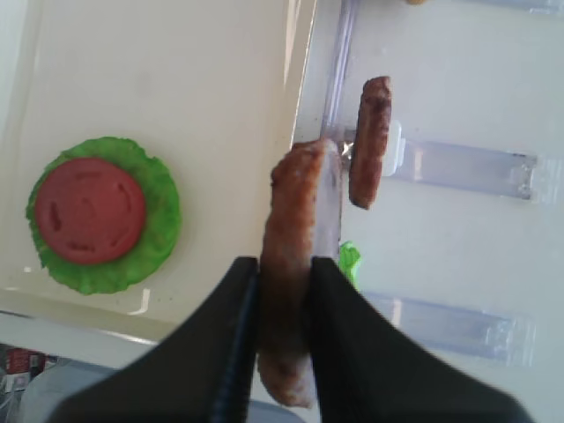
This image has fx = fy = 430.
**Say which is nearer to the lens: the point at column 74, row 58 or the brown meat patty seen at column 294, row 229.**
The brown meat patty seen at column 294, row 229.

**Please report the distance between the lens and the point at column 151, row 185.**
32.9 centimetres.

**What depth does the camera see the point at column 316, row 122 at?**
34.4 centimetres.

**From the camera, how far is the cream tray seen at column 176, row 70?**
35.0 centimetres.

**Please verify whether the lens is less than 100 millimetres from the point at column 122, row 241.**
No.

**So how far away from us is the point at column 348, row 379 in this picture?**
6.4 centimetres.

